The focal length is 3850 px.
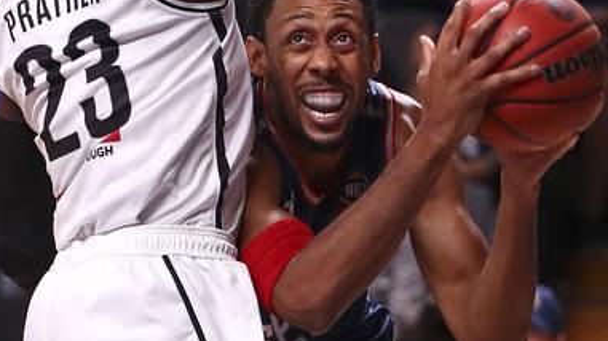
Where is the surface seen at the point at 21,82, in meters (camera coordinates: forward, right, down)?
(7.40, -0.54, -0.17)

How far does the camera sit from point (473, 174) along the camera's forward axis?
1497cm

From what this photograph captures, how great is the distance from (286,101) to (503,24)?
44.4 inches

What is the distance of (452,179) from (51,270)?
3.96 ft

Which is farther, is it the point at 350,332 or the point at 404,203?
the point at 350,332

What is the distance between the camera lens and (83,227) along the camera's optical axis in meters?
7.13

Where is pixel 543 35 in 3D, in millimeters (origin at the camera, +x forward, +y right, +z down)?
(6726, 418, -235)

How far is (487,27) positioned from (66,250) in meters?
1.04

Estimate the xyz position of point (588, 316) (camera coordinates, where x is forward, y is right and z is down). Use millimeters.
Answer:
(15408, 1137, 584)

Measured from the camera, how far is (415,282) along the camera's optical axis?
13.9m

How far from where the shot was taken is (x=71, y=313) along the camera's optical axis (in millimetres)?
6935

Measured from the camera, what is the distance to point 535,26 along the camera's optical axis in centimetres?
671

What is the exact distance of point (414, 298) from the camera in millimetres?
13892

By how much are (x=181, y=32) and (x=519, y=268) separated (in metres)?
0.85

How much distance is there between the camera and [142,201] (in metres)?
7.01

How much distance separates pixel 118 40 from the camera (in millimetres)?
7115

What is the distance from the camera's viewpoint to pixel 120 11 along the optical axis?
7.11 m

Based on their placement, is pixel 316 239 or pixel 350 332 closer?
pixel 316 239

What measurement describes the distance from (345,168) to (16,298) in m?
6.10

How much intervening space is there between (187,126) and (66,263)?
353 millimetres
